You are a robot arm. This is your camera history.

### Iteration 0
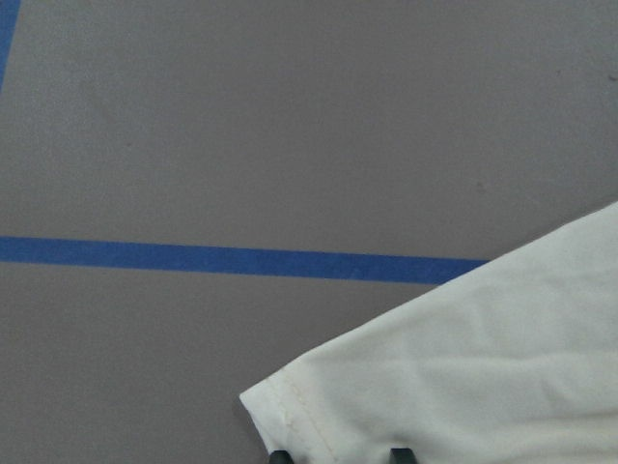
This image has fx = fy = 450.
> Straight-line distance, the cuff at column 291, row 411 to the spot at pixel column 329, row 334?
Approx. 2.9cm

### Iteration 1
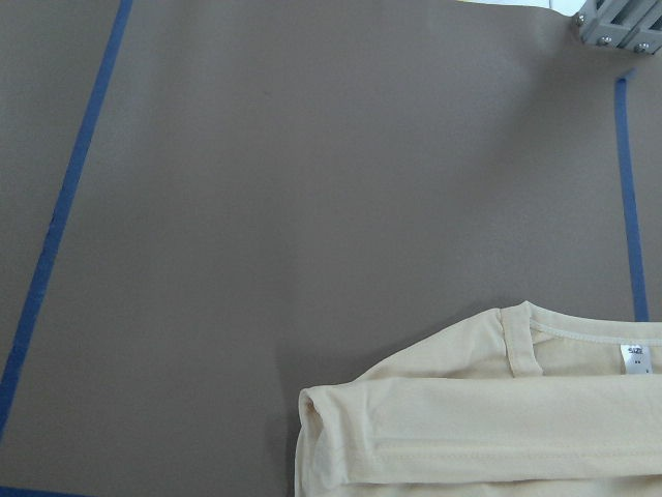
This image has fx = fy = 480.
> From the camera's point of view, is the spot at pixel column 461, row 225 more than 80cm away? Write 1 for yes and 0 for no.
0
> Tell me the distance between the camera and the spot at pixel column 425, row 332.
Approx. 31.3cm
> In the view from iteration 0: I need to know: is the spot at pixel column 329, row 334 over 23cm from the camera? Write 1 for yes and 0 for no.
0
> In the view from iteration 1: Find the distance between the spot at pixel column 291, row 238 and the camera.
Approx. 32.5cm
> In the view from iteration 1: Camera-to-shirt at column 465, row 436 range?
Approx. 29.3cm
